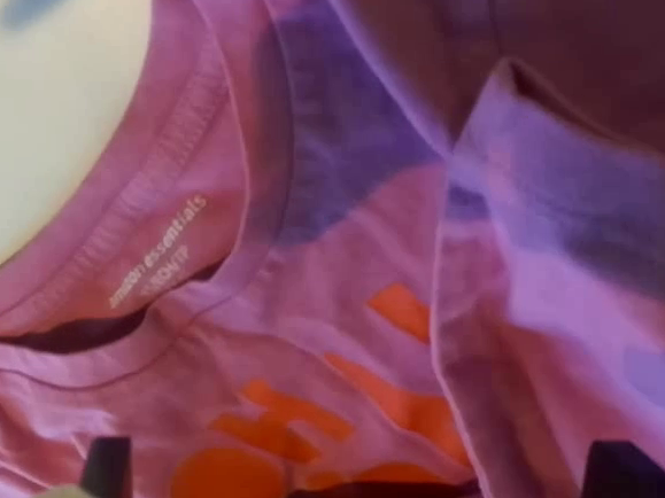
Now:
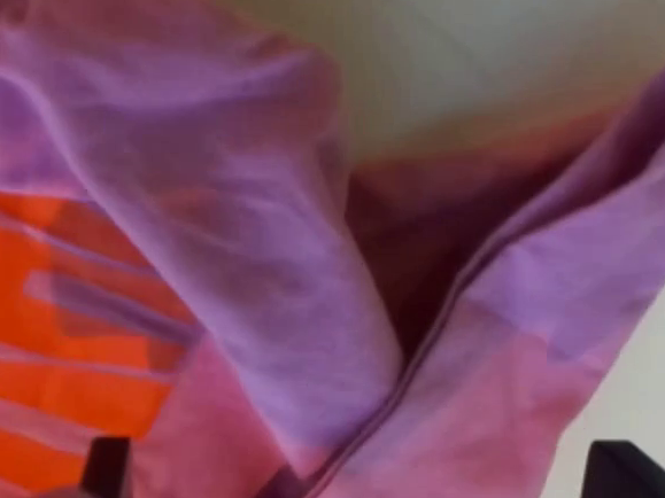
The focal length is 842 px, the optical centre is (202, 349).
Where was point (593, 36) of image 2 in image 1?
out of view
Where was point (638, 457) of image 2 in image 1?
on the gripper
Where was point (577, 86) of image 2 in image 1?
out of view
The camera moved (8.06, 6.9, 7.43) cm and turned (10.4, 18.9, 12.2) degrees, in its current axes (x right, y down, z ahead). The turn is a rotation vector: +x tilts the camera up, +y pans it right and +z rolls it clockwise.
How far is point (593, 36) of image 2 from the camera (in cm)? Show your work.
Match in image 1: out of view, so can't triangulate
Depth ≈ 18.6 cm
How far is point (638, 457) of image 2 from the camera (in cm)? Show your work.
Match in image 1: it moves with the camera, so can't triangulate
Depth ≈ 14.9 cm
